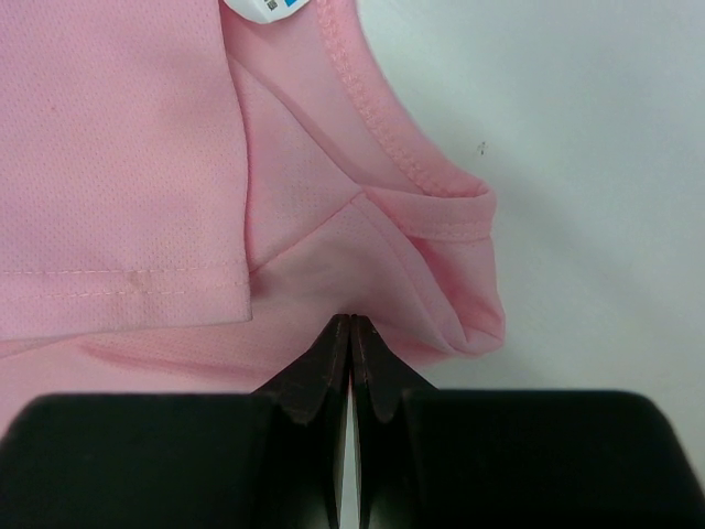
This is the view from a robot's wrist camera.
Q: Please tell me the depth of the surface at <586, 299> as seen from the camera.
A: 6.3 inches
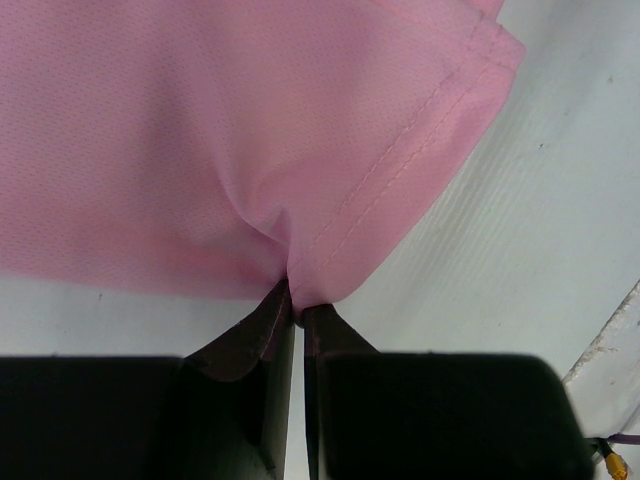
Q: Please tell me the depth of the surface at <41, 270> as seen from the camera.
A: 5.1 inches
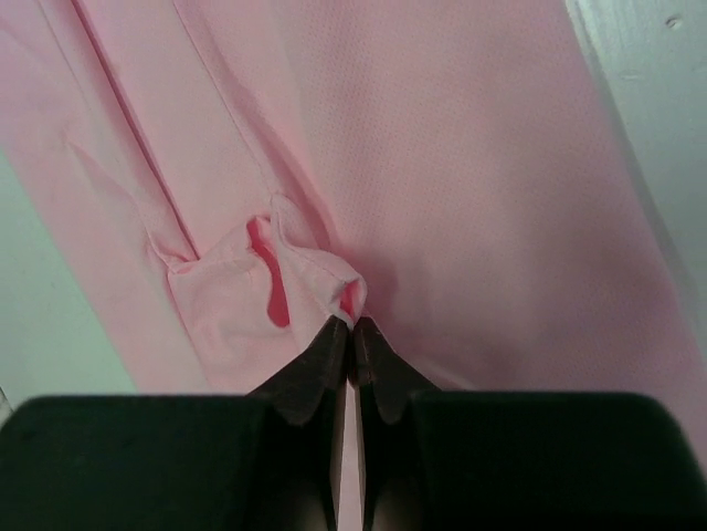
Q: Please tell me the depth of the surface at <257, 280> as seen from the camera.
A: 6.9 inches
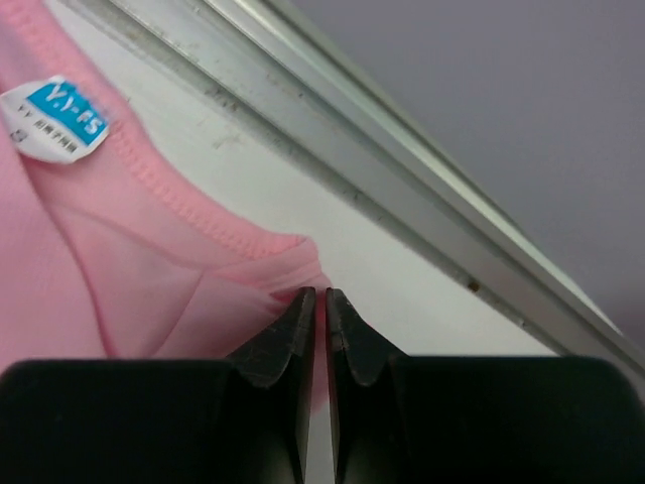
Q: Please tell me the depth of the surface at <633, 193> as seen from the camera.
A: 7.0 inches
